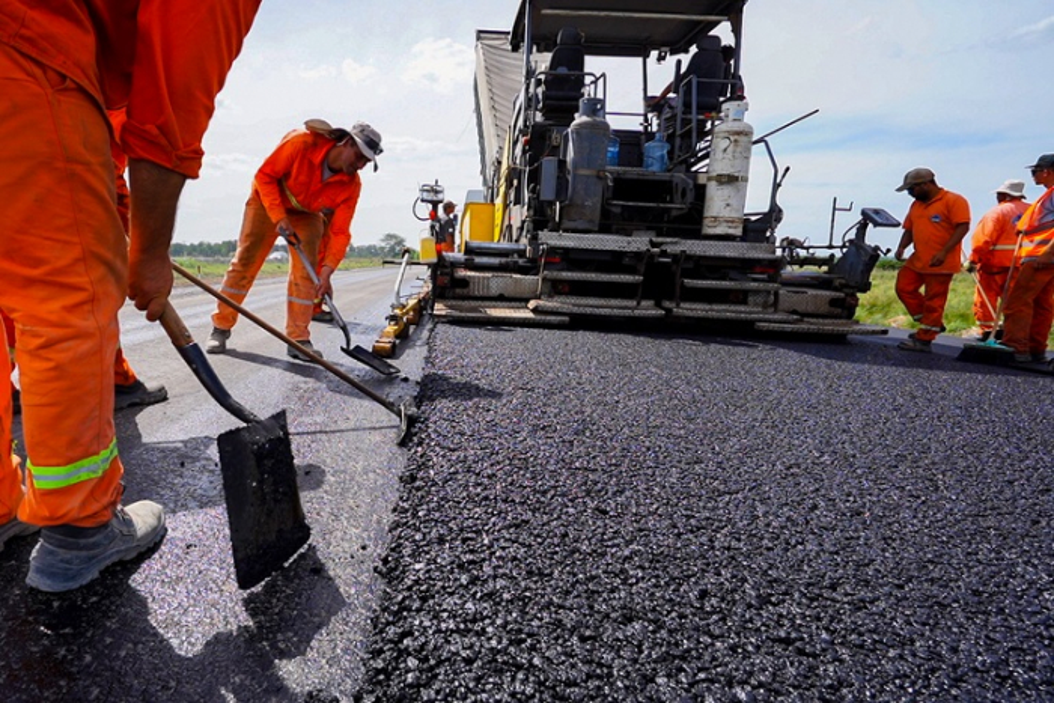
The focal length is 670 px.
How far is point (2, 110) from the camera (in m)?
1.377
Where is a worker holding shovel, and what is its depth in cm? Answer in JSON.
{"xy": [298, 219], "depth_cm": 358.9}
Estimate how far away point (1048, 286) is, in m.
4.305
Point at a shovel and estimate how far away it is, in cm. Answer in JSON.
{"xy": [249, 474], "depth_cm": 160.2}
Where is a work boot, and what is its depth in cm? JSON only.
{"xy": [92, 547], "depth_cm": 153.6}
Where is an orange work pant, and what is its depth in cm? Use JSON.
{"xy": [255, 259], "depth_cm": 360.8}
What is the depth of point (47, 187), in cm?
141.9
